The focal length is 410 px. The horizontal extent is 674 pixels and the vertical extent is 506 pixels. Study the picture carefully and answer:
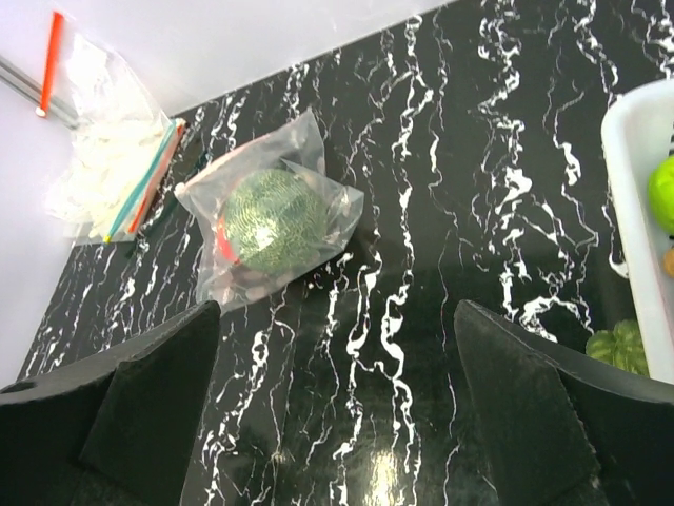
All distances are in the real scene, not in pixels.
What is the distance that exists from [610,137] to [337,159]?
1.160 ft

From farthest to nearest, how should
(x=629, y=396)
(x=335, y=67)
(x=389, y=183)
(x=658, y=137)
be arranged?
(x=335, y=67) → (x=389, y=183) → (x=658, y=137) → (x=629, y=396)

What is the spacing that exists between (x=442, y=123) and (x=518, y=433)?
1.572 ft

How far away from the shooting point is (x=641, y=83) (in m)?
0.42

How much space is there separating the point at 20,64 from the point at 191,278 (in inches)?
23.58

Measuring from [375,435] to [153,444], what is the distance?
1.075 feet

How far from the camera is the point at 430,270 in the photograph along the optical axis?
438 millimetres

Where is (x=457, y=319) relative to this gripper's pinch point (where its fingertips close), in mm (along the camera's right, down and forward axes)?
(44, 3, 1)

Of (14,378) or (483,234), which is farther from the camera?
(14,378)

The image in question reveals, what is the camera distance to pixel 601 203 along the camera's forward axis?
384 millimetres

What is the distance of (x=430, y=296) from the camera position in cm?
42.5

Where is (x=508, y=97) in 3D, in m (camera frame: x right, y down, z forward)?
(0.200, -0.191, 0.490)

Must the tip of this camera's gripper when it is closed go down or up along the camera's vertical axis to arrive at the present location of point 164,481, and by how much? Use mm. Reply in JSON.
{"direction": "down", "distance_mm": 37}

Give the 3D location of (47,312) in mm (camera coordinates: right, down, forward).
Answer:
(-556, 104, 773)

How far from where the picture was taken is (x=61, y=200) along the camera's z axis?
0.83 meters

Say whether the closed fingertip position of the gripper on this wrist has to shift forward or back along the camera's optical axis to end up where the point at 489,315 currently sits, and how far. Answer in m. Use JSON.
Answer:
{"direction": "back", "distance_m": 0.025}

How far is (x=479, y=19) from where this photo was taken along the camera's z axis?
573 millimetres

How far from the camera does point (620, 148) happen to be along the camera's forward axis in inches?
11.26

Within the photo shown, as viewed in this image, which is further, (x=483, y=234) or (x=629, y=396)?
(x=483, y=234)

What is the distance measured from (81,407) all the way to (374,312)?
0.39m

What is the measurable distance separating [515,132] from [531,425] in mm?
441

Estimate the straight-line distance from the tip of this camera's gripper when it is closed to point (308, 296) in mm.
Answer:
354

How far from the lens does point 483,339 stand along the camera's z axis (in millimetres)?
121

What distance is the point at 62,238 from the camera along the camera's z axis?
2.856ft

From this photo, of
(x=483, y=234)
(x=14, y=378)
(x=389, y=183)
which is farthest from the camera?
(x=14, y=378)

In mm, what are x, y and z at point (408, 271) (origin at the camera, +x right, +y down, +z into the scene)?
(73, 15, 450)

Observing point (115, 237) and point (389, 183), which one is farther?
point (115, 237)
